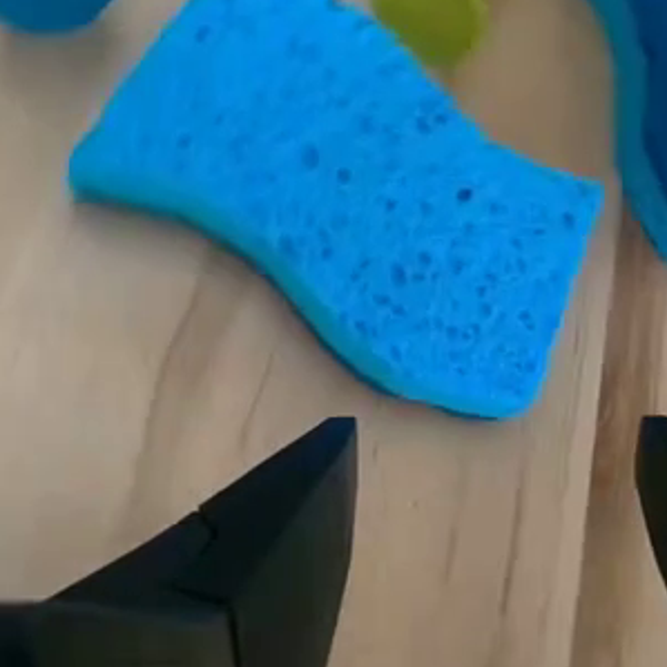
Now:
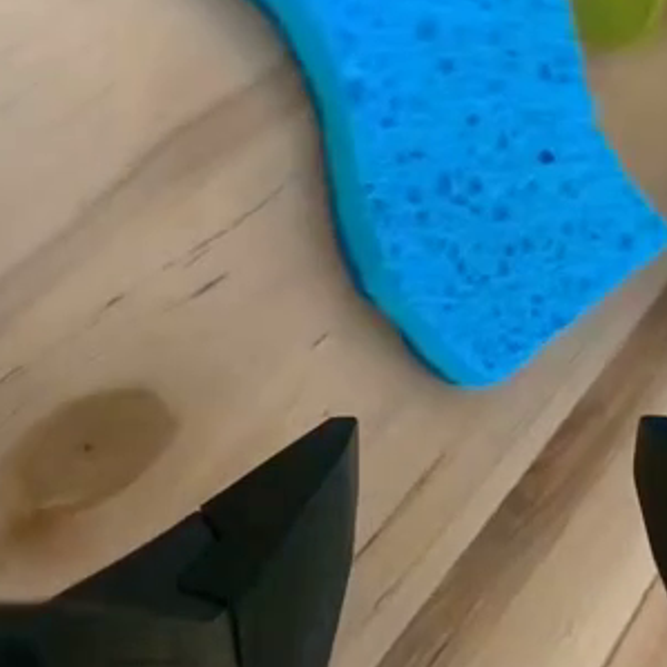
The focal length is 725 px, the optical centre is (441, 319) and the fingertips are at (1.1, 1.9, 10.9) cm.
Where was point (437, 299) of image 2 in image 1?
[449, 369]
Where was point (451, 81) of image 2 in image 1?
[355, 184]
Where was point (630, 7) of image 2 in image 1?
[456, 21]
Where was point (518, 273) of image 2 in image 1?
[499, 304]
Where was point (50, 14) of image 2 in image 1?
[23, 324]
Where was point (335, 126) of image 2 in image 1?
[288, 280]
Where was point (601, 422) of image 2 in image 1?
[630, 368]
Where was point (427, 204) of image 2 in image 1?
[395, 298]
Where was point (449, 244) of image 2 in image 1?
[432, 319]
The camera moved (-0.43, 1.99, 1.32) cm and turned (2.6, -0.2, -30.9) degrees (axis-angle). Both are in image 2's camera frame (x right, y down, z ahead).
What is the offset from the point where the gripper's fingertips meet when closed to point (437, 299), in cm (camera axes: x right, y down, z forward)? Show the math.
Match in image 1: (449, 369)
Lens distortion: small
With the camera's turn undone = (449, 369) rotated by (-2.6, 0.2, 30.9) degrees = (416, 398)
Parallax in y = 398 - 299 = 99 px
Pixels from centre = 398 - 319 = 79 px
Depth = (focal length * move down - pixels from centre * move ahead) / parallax = (725 * 1.99 - 79 * 1.32) / 99 = (1442.75 - 104.28) / 99 = 1338.47 / 99 = 13.5 cm
Right of the camera = (x - centre x) * depth / focal length = (437 - 441) * 13.5 / 725 = -0.1 cm
Down from the camera = (y - centre y) * depth / focal length = (299 - 319) * 13.5 / 725 = -0.4 cm
Offset = (right, down, depth) - fingertips = (-0.1, -0.4, 13.5) - (1.1, 1.9, 10.9) = (-1.2, -2.3, 2.6) cm
Between the fingers? no
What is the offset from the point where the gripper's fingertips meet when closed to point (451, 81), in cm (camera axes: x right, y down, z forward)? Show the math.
Match in image 1: (355, 184)
Lens distortion: small
With the camera's turn undone = (355, 184) rotated by (-2.6, 0.2, 30.9) degrees = (430, 192)
Parallax in y = 192 - 81 = 111 px
Pixels from centre = 192 - 319 = -127 px
Depth = (focal length * move down - pixels from centre * move ahead) / parallax = (725 * 1.99 - (-127) * 1.32) / 111 = (1442.75 - (-167.64)) / 111 = 1610.39 / 111 = 14.5 cm
Right of the camera = (x - centre x) * depth / focal length = (451 - 441) * 14.5 / 725 = 0.2 cm
Down from the camera = (y - centre y) * depth / focal length = (81 - 319) * 14.5 / 725 = -4.8 cm
Offset = (right, down, depth) - fingertips = (0.2, -4.8, 14.5) - (1.1, 1.9, 10.9) = (-0.9, -6.7, 3.6) cm
Between the fingers? no
